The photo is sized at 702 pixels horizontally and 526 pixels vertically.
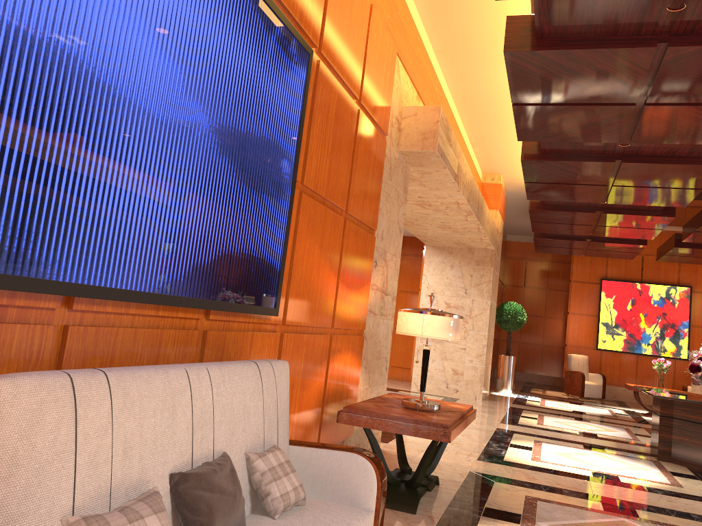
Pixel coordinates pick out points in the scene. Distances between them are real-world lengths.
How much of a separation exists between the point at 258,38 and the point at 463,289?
908 cm

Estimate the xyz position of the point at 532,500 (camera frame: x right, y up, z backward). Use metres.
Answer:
(1.34, -1.93, -4.49)

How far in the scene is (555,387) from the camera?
16386 mm

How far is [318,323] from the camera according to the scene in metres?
3.84

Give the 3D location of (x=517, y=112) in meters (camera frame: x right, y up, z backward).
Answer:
(1.58, 1.20, -5.77)

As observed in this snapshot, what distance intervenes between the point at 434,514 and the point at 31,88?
3414 millimetres

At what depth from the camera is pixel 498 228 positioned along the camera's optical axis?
11598mm

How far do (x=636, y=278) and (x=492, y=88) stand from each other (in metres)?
9.30

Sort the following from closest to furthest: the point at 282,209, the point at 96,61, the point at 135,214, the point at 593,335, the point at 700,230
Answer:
1. the point at 96,61
2. the point at 135,214
3. the point at 282,209
4. the point at 700,230
5. the point at 593,335

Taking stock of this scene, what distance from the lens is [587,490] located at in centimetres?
499

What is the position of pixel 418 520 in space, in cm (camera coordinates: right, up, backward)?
(41, -172, -369)

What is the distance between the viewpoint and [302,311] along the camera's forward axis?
141 inches

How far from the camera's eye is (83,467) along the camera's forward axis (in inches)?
60.5

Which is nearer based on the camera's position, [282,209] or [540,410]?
[282,209]

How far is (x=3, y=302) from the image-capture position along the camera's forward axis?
1.63 m

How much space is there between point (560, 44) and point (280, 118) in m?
2.51

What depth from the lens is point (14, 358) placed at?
167cm

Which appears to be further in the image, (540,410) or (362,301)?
(540,410)

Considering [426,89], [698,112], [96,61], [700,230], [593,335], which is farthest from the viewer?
[593,335]

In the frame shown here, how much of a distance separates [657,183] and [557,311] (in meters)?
10.2

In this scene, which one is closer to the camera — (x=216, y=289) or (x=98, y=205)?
(x=98, y=205)

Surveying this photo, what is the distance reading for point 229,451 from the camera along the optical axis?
7.25 ft

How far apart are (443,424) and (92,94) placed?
2753 mm
